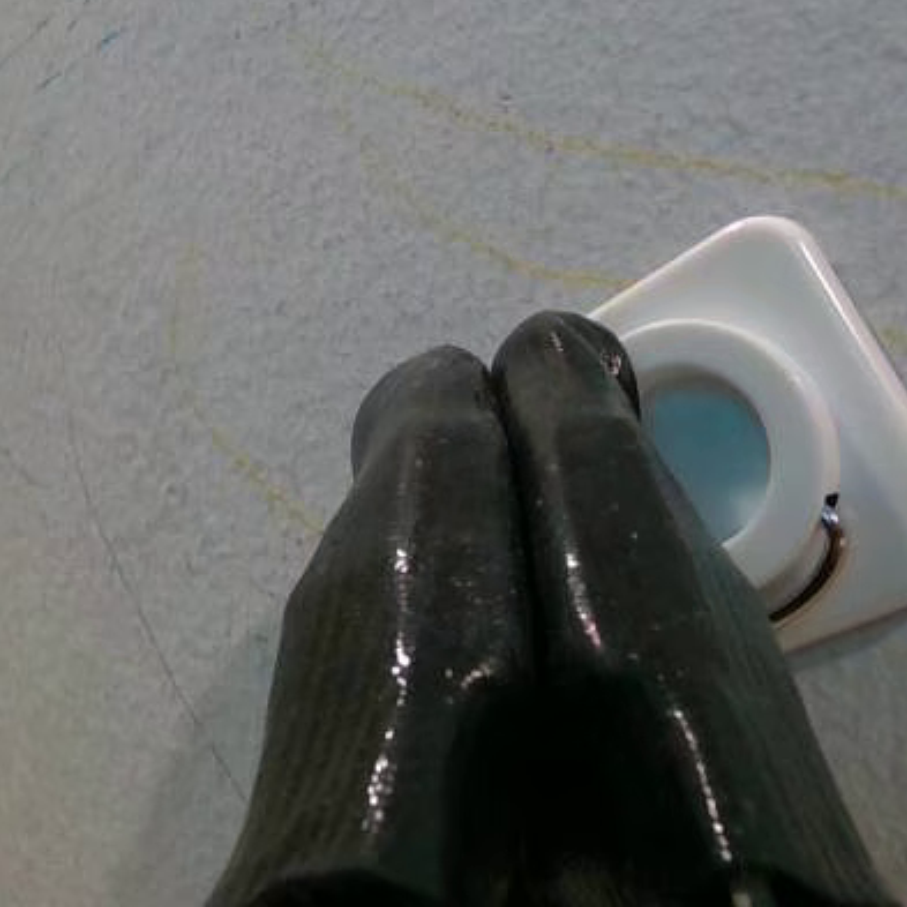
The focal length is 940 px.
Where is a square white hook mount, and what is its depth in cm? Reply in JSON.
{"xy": [866, 407], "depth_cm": 8.8}
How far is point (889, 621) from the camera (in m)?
0.089
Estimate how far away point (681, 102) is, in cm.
10.7
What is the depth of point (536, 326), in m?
0.107
